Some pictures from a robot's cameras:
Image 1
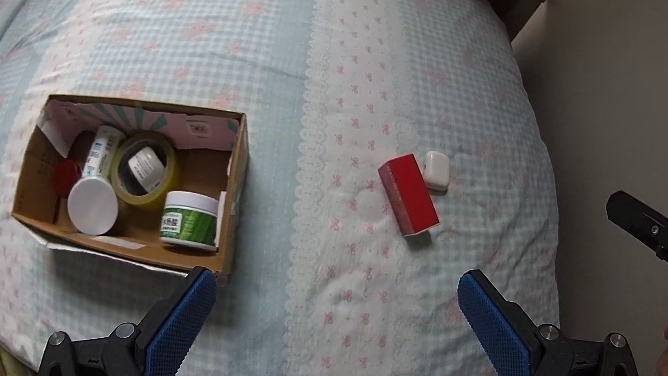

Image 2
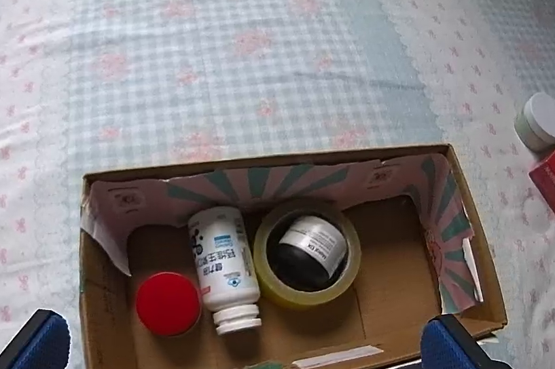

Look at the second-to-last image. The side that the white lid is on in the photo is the left.
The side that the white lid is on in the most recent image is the right.
